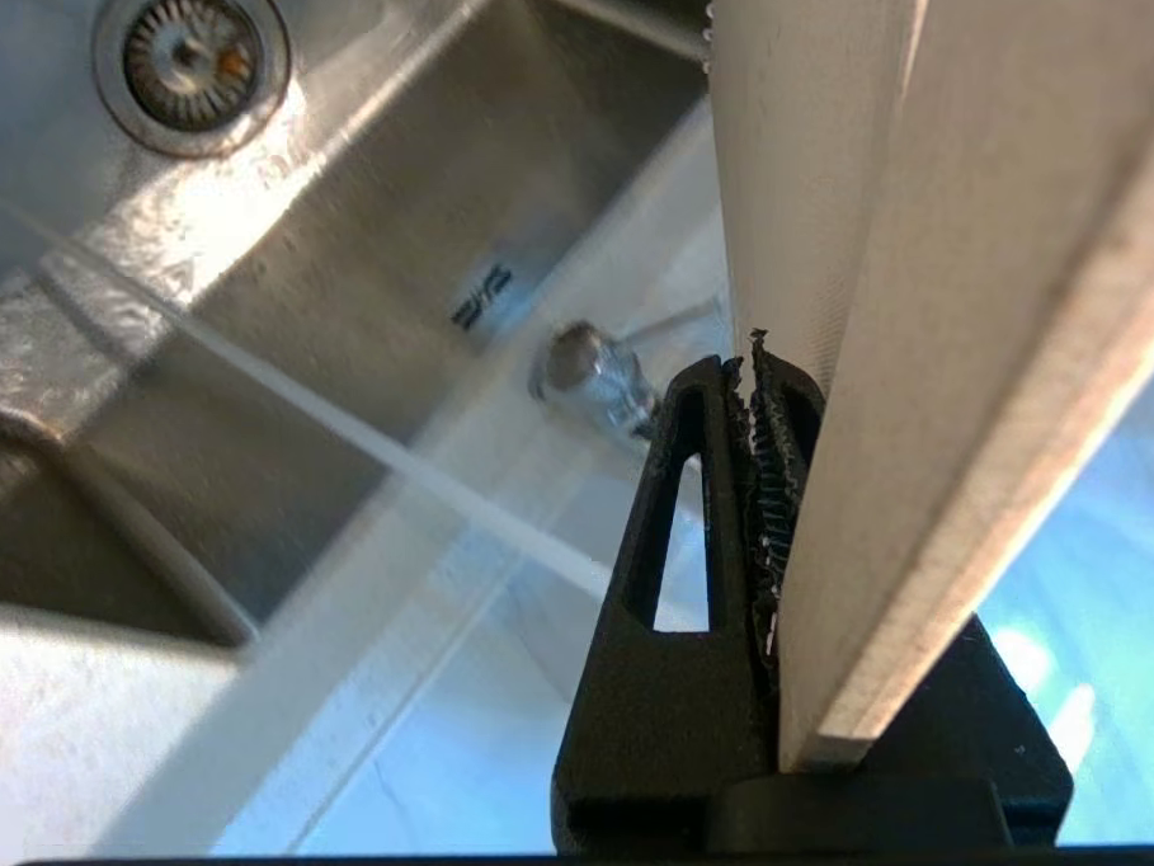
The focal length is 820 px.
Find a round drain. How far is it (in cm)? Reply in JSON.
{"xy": [191, 45], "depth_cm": 46.4}
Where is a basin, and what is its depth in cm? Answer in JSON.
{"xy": [99, 486], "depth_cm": 49.7}
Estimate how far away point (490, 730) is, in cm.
53.5
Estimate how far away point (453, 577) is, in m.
0.57
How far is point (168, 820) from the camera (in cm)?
45.8
